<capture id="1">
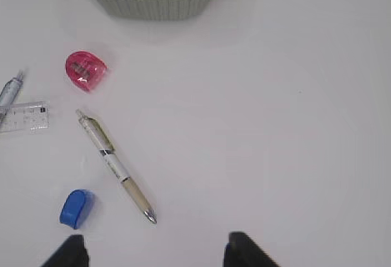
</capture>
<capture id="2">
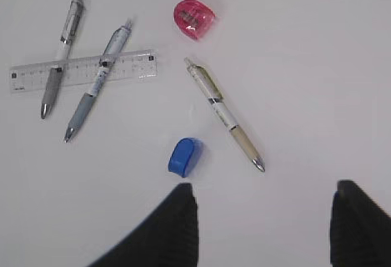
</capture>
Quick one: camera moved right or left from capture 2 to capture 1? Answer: right
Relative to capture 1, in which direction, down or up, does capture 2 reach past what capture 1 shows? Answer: down
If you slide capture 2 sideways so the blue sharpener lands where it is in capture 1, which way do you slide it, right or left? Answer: left
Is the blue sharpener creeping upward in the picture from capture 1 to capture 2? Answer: yes
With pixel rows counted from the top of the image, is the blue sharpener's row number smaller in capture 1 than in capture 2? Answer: no
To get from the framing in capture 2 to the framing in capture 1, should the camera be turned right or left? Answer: right
